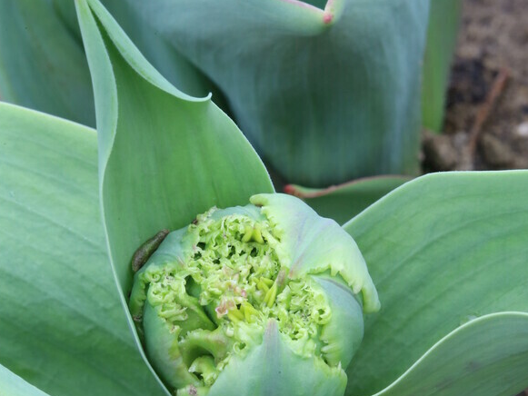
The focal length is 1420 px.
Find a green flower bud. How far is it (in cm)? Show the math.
Location: (253, 311)
Edge pixels: (160, 375), (355, 244)
Size in pixels = √((355 - 160)² + (375 - 244)²) = 235 px
Actual size ≈ 4.0 cm
Depth = focal length × actual size / size in pixels = 1420 × 4.0 / 235 = 24.2 cm
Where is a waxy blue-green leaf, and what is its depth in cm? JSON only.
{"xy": [302, 35], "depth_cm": 29.7}
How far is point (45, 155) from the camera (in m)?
0.272
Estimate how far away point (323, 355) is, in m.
0.243
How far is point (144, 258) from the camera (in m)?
0.255
